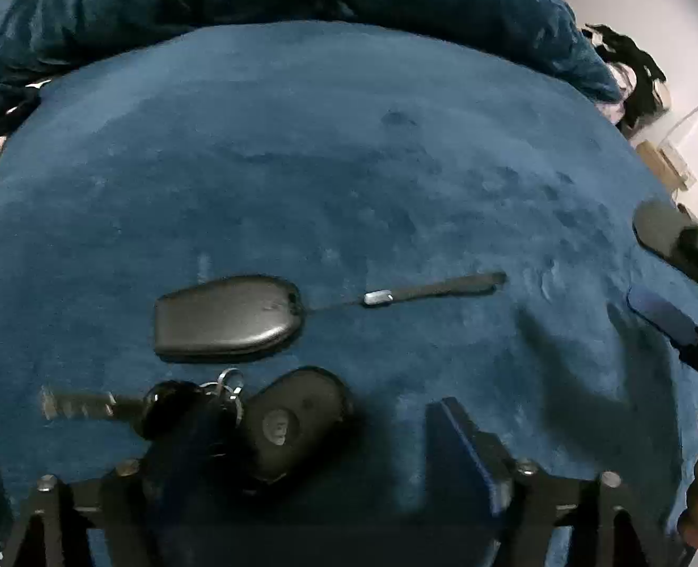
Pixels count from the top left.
From where this photo was taken, how far away is the point at (118, 335)?
A) 315mm
B) 190mm
C) 115mm

C) 115mm

Please identify which of the point at (214, 412) and the point at (171, 253) is nearest the camera.
A) the point at (171, 253)
B) the point at (214, 412)

B) the point at (214, 412)

Looking at this photo, what's the depth of the point at (345, 341)?
A) 89mm
B) 131mm

B) 131mm

Compare the depth of the point at (344, 348) and the point at (294, 246); which is closer to the camera?
A) the point at (294, 246)
B) the point at (344, 348)

B) the point at (344, 348)

How far away from the viewer does the point at (445, 367) sit?
A) 63mm
B) 131mm

B) 131mm

Give me the direct distance from the point at (445, 367) to the point at (214, 412).
A) 94mm
B) 258mm
C) 156mm
D) 56mm

A) 94mm

distance the point at (171, 253) and the point at (118, 335)
A) 47mm
B) 68mm

A) 47mm

How much distance lies between the point at (344, 348) and the point at (345, 341), point to point?

3mm.

